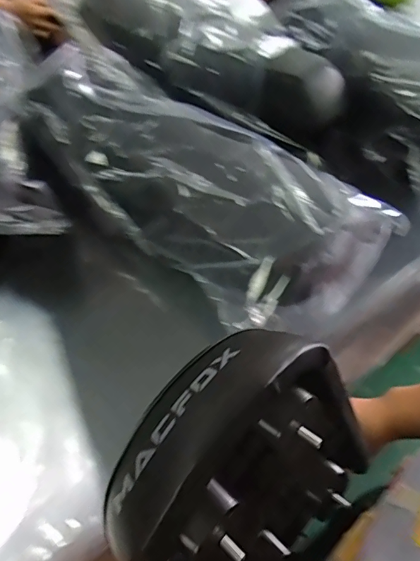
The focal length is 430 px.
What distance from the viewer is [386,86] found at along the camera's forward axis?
659mm

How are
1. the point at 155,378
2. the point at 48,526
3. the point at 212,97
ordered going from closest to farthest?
the point at 48,526, the point at 212,97, the point at 155,378

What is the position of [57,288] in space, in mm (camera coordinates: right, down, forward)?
(-270, 13, 756)

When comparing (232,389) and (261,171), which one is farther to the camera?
(261,171)

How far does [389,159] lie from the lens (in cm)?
69.0

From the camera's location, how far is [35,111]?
0.617 metres

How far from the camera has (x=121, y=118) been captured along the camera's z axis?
59.9 centimetres

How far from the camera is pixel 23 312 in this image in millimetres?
632

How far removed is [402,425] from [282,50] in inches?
21.51

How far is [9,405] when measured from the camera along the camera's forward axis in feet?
1.828

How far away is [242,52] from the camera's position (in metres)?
0.637

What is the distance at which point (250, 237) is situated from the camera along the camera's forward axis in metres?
0.487

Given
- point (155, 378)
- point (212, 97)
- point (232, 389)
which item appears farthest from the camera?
point (155, 378)

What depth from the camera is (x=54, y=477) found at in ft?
1.668

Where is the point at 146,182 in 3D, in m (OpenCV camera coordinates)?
(-0.085, -0.131, 0.570)

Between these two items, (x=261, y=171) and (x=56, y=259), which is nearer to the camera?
(x=261, y=171)

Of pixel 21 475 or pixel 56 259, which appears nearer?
pixel 21 475

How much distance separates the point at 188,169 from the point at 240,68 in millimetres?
229

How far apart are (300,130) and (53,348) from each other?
51.0 centimetres

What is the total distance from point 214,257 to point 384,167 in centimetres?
39.1

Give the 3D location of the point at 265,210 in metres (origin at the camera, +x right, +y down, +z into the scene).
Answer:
(0.064, -0.081, 0.491)

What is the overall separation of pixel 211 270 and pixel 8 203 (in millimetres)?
275

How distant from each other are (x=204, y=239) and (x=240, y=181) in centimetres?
8.6
